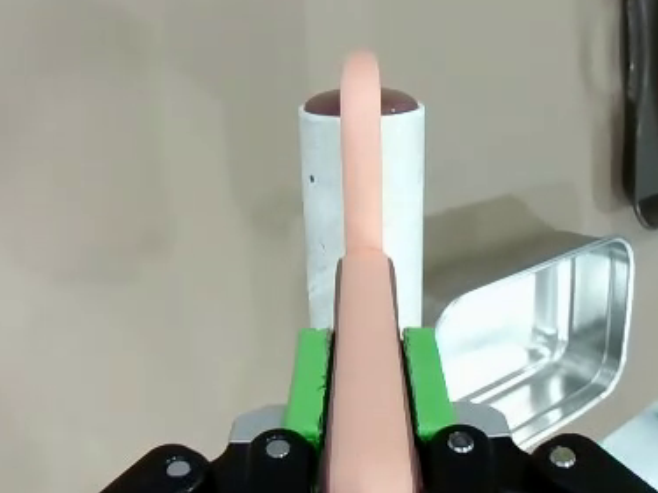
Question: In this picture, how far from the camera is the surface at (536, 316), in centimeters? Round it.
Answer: 45 centimeters, roughly.

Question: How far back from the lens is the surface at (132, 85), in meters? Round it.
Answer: Around 0.27 meters.

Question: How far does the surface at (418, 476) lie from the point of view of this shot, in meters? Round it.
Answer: The depth is 0.11 meters.

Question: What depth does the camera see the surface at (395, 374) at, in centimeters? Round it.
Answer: That's 13 centimeters.

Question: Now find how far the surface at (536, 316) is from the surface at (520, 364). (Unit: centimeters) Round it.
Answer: Straight line: 4 centimeters.

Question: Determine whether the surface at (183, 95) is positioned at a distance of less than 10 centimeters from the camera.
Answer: No

